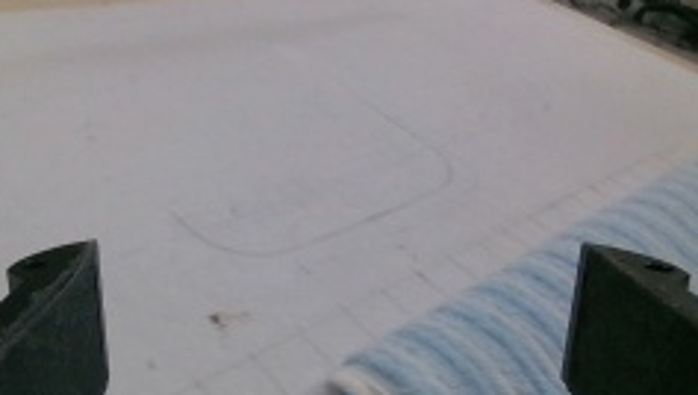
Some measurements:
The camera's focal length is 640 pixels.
The surface at (325, 234) closer than the surface at (322, 92)? Write 1 for yes and 0 for no. -> 1
The surface at (696, 228) is how far from the camera? -> The camera is 321 mm from the surface at (696, 228).
How long would a straight line from the surface at (528, 210) to the surface at (696, 228) be? -> Around 86 mm.
Give me the range from the camera to the surface at (422, 222). -> 270 mm.
